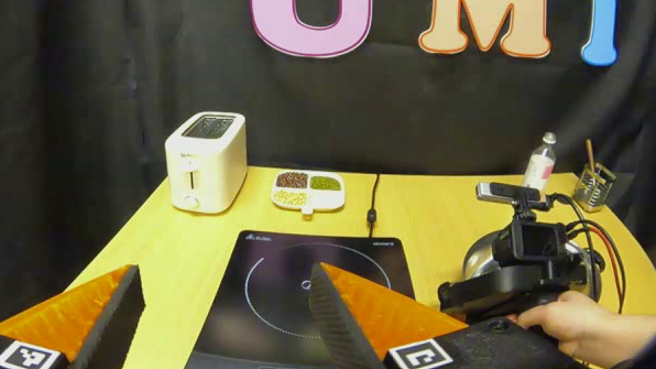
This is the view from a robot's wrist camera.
depth at the point at x=426, y=323: 11 cm
front-most of the point at x=2, y=272, the point at x=8, y=24: the point at x=8, y=24
sensor-to-point at x=472, y=229 distance: 69 cm
the point at x=72, y=169 z distance from camera: 63 cm
depth at the point at x=192, y=141: 59 cm
distance from camera to the point at x=310, y=224: 66 cm
